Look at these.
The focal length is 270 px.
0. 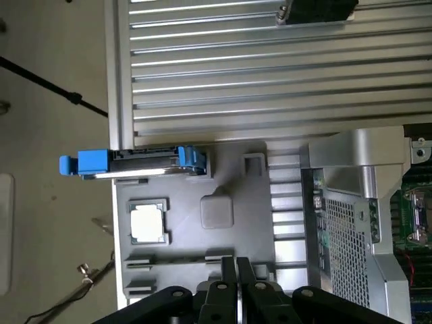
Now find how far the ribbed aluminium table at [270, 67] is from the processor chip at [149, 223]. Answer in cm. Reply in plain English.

approx 27.6 cm

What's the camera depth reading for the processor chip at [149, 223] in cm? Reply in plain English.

Roughly 36.0 cm from the viewpoint.

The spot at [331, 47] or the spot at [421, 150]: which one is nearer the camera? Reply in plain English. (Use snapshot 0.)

Going with the spot at [421, 150].

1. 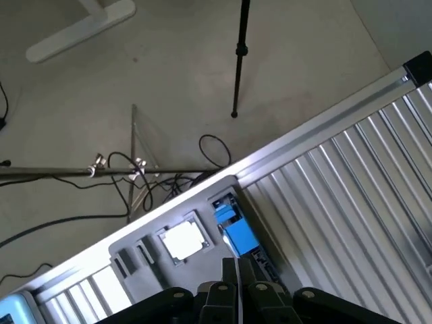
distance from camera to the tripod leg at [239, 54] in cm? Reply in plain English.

The tripod leg at [239, 54] sits about 78.3 cm away.

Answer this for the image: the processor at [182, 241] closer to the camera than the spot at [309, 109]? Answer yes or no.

yes

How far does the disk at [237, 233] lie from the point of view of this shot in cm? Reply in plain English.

Roughly 21.8 cm.

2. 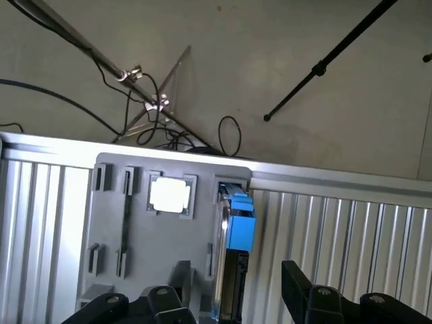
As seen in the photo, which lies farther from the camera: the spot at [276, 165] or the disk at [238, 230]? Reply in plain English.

It's the spot at [276, 165].

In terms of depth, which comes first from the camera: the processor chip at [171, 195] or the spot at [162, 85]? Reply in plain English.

Closer: the processor chip at [171, 195]

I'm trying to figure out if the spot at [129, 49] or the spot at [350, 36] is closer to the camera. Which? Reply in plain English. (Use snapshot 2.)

The spot at [350, 36] is closer.

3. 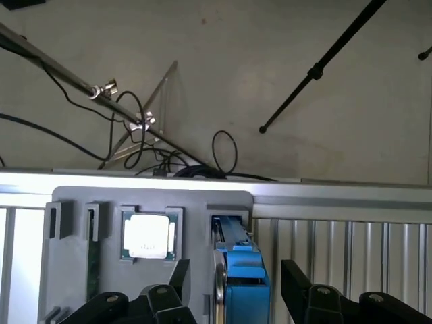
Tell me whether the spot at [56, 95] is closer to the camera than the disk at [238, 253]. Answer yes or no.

no

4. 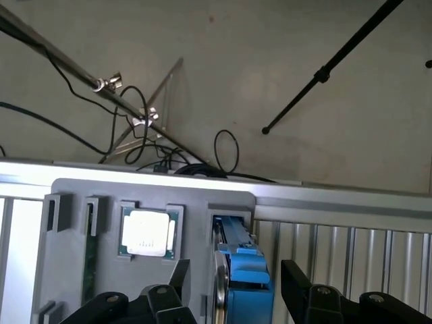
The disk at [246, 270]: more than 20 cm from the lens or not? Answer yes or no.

no

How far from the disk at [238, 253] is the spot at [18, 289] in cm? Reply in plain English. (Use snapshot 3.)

Straight line: 27.7 cm.

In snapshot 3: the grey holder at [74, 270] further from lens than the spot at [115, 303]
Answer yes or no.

yes

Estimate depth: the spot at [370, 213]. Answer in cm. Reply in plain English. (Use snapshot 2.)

Somewhere near 36.3 cm.

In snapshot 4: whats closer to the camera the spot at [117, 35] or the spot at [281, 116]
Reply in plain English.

The spot at [281, 116] is closer to the camera.

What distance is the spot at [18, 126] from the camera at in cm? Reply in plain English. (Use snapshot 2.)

I'd estimate 118.6 cm.

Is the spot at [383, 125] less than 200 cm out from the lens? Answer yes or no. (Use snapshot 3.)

yes

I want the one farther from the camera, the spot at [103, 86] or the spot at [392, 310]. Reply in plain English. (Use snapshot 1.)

That's the spot at [103, 86].

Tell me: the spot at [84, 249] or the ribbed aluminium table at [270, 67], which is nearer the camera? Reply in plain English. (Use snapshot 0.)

The ribbed aluminium table at [270, 67] is closest.

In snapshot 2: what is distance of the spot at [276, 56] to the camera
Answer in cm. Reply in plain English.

Maybe 119.0 cm.

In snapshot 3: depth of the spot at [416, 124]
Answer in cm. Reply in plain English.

Its depth is about 113.6 cm.

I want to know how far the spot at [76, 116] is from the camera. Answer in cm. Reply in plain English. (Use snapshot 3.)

Roughly 112.0 cm.

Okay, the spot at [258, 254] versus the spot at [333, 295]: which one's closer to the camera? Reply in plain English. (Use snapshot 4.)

The spot at [333, 295] is closer.

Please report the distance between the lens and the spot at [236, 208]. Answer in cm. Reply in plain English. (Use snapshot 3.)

Approximately 25.7 cm.

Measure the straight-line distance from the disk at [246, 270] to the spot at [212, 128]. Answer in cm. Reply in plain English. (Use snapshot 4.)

Estimated: 102.3 cm.

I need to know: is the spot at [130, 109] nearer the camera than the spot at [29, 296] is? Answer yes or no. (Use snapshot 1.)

no

